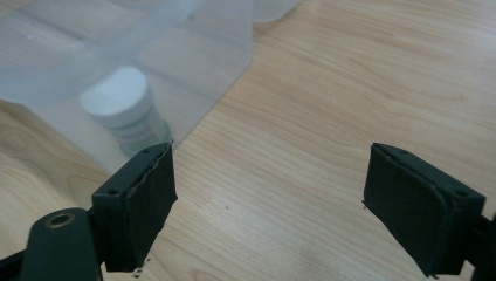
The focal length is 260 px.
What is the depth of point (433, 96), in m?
0.21
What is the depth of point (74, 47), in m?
0.27
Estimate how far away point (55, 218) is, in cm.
6.2
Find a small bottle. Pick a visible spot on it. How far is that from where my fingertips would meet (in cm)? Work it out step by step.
Where the fingertips would meet: at (267, 155), depth ≈ 11.2 cm
Small bottle: at (116, 102), depth ≈ 13.7 cm
Ahead = object depth - fingertip depth = 13.7 - 11.2 = 2.5 cm
Right of the fingertips ≈ -8.0 cm
Down from the fingertips ≈ -2.7 cm
Straight-line distance = sqrt(ahead^2 + right^2 + down^2) = sqrt(2.5^2 + (-8.0)^2 + (-2.7)^2) = 8.8 cm
